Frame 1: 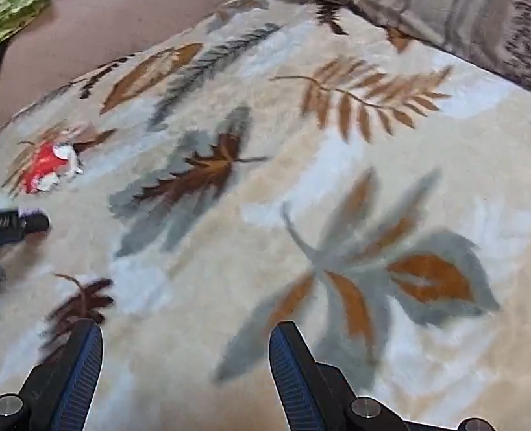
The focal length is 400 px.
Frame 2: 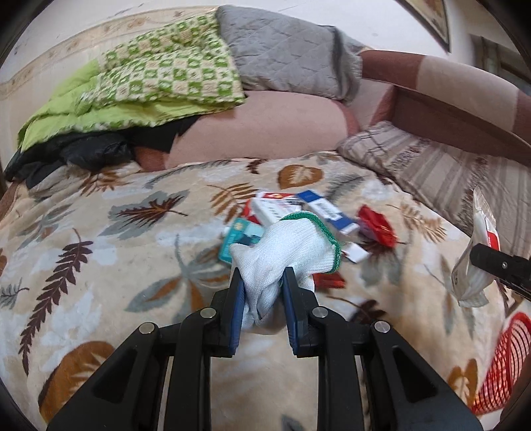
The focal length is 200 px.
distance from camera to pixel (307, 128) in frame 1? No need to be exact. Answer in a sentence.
Measured from the camera, pixel (307, 128) in frame 1 is 323mm away.
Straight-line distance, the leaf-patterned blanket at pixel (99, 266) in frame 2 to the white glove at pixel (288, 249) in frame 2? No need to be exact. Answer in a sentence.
The estimated distance from the white glove at pixel (288, 249) in frame 2 to the leaf-patterned blanket at pixel (99, 266) in frame 2 is 238mm.
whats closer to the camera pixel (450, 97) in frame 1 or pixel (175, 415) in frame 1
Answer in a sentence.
Comparing pixel (450, 97) in frame 1 and pixel (175, 415) in frame 1, the smaller distance from the camera belongs to pixel (175, 415) in frame 1.
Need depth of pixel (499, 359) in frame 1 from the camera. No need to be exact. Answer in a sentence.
The camera depth at pixel (499, 359) in frame 1 is 166mm.
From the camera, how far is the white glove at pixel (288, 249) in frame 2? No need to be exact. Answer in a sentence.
The depth of the white glove at pixel (288, 249) in frame 2 is 115mm.
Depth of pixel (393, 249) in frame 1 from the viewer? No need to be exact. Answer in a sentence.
Pixel (393, 249) in frame 1 appears at a camera distance of 225mm.
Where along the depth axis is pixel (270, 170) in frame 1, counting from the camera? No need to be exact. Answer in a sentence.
Pixel (270, 170) in frame 1 appears at a camera distance of 301mm.
